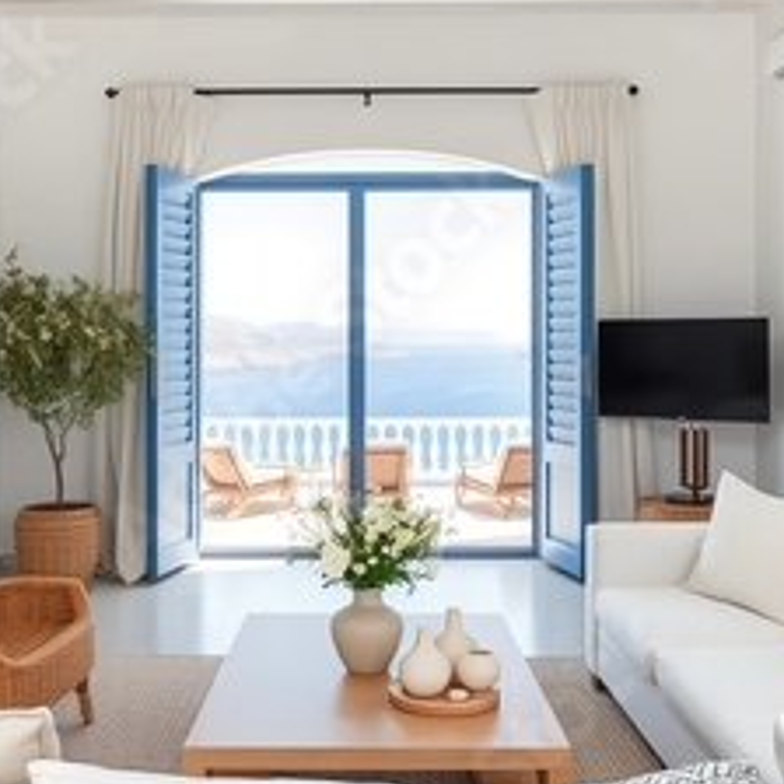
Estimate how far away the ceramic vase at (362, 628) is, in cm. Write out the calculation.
Edges: (366, 589), (366, 678)
Real size: about 25.7 cm
Size in the image = 678 - 589 = 89 px
Focal length: about 1240 px
Distance from the camera = focal length * real size / size in the image = 1240 * 25.7 / 89 = 358.1 cm
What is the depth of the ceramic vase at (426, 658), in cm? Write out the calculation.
Edges: (435, 632), (400, 690)
Real size: about 17.8 cm
Size in the image = sqrt((435 - 400)^2 + (690 - 632)^2) = 68 px
Distance from the camera = focal length * real size / size in the image = 1240 * 17.8 / 68 = 324.6 cm
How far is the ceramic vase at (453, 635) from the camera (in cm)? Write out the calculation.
Edges: (445, 609), (464, 654)
Real size: about 13.1 cm
Size in the image = sqrt((464 - 445)^2 + (654 - 609)^2) = 49 px
Distance from the camera = focal length * real size / size in the image = 1240 * 13.1 / 49 = 331.5 cm
